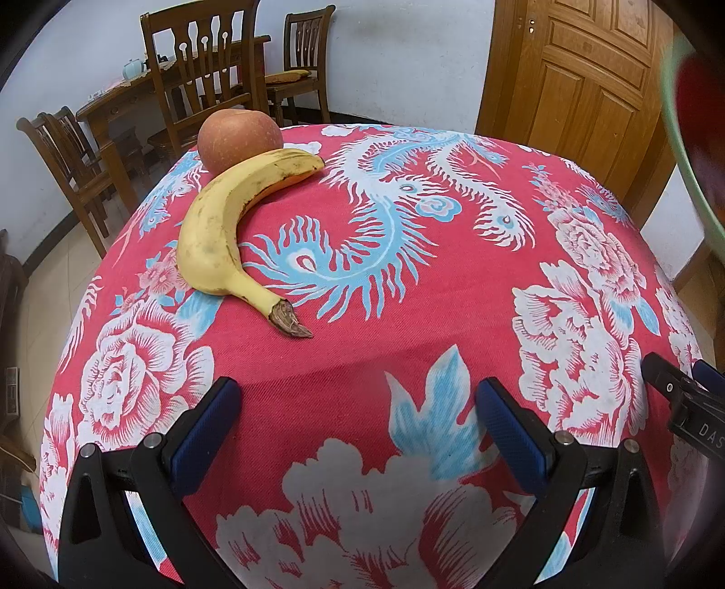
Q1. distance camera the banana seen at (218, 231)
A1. 13.4cm

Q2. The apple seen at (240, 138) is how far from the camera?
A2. 17.6cm

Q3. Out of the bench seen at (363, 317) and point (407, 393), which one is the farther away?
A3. The bench seen at (363, 317)

